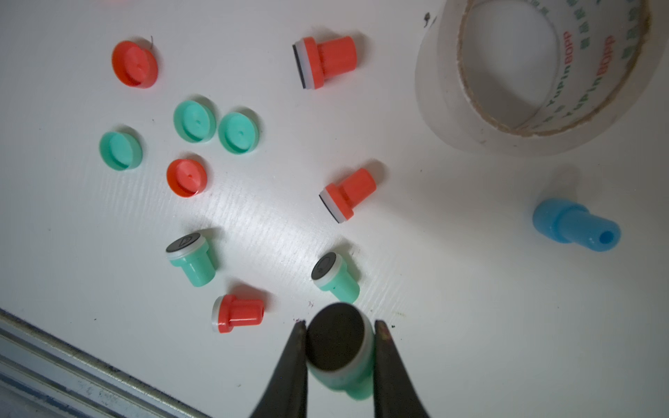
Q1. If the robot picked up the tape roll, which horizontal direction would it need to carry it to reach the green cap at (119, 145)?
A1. left

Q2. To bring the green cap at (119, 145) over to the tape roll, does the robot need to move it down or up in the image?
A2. up

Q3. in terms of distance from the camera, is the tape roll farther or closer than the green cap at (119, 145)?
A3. closer

